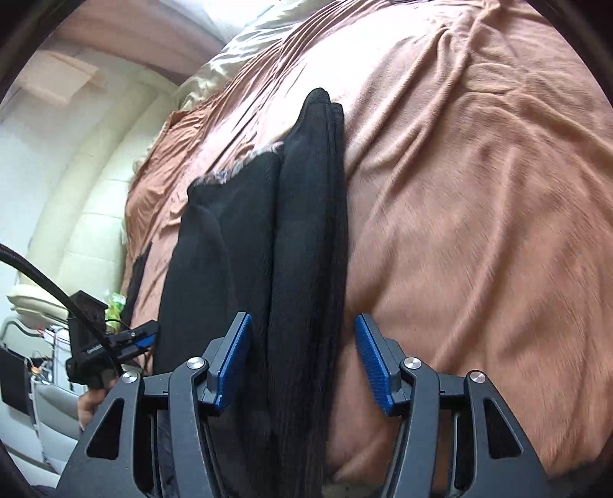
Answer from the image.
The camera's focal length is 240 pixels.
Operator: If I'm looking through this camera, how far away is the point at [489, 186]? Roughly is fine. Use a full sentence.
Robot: The camera is separated from the point at [489, 186] by 0.09 m.
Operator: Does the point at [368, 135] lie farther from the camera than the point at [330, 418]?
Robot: yep
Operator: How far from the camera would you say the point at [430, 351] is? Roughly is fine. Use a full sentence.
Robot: The point at [430, 351] lies at roughly 0.09 m from the camera.
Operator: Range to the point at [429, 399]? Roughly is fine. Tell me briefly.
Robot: The point at [429, 399] sits 0.06 m from the camera.
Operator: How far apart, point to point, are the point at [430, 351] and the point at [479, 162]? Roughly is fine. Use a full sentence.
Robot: Between the point at [430, 351] and the point at [479, 162], the distance is 0.10 m.
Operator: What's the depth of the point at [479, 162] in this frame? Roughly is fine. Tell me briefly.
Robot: The depth at the point at [479, 162] is 0.09 m.
